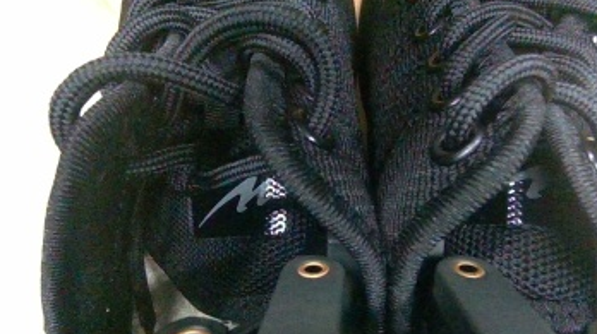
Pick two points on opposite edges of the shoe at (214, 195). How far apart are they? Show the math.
Actual size ≈ 6.8 cm
Edge pixels: (50, 199), (367, 193)
Size in the image = sqrt((367 - 50)^2 + (199 - 193)^2) = 317 px
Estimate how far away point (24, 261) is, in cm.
18.1
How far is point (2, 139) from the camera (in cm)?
19.0
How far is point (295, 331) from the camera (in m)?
0.058
